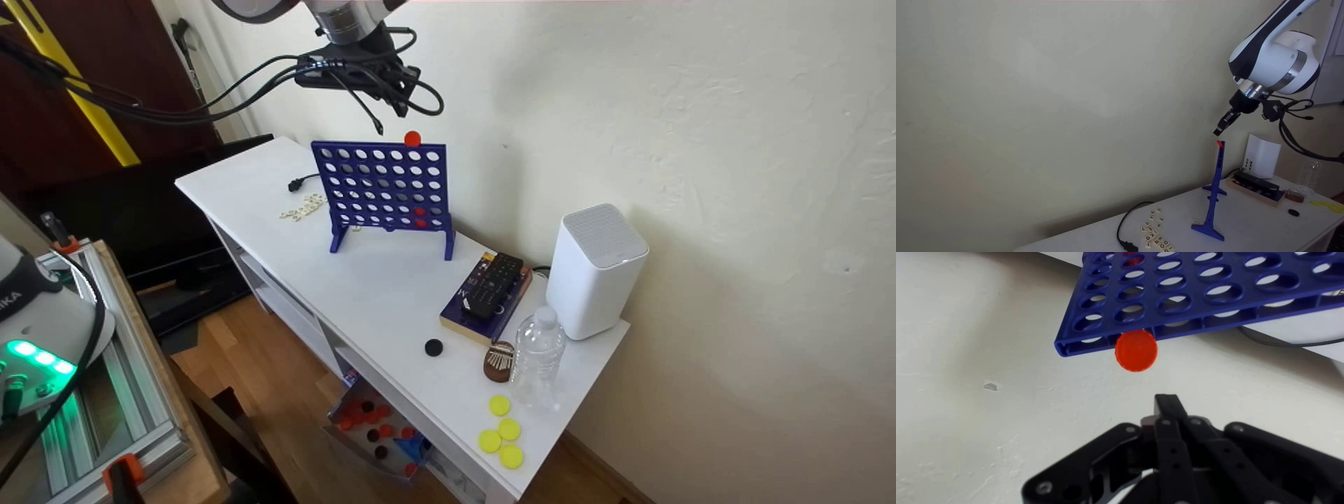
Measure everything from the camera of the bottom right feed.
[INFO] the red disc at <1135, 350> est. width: 31 millimetres
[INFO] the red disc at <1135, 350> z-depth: 188 millimetres
